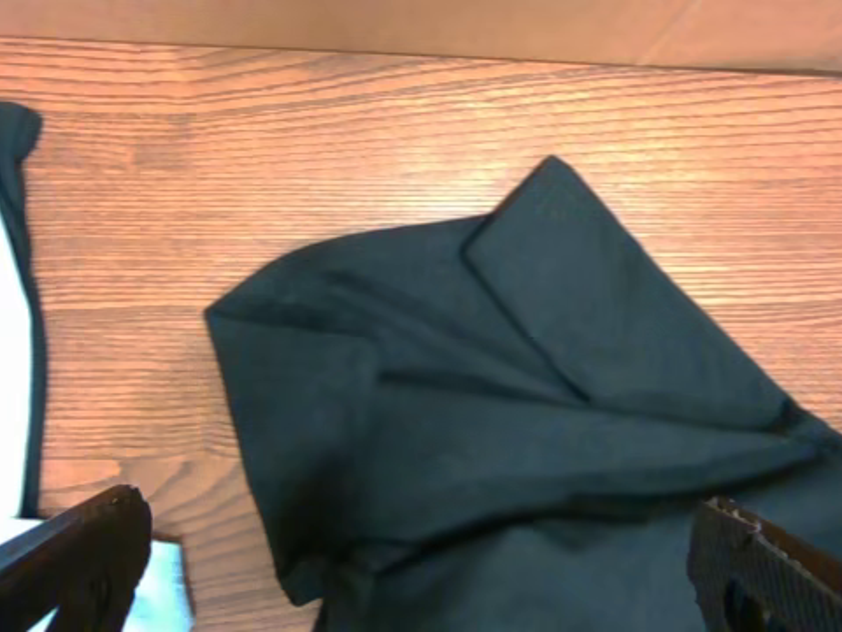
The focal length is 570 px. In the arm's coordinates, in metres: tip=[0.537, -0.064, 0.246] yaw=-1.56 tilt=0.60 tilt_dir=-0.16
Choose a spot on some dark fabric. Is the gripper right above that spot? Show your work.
Dark fabric: at (500, 404)
Spot straight below the gripper: (373, 427)
Offset right in the image ~ 0.077 m
Offset up in the image ~ 0.014 m
Image right, in the arm's axes = (cos(yaw), sin(yaw)) = (cos(-1.56), sin(-1.56)) = (0.011, -1.000)
Image up, in the arm's axes = (-sin(yaw), cos(yaw)) = (1.000, 0.011)
Move = offset right * image right + offset up * image up = 0.077 * (0.011, -1.000) + 0.014 * (1.000, 0.011) = (0.015, -0.077) m
Goal = tip + move = (0.537, -0.064) + (0.015, -0.077) = (0.552, -0.141) m
Distance to move = sqrt(0.015**2 + (-0.077)**2) = 0.078 m
Lined up (within 0.02 m)? 0.078 >= 0.02, so no
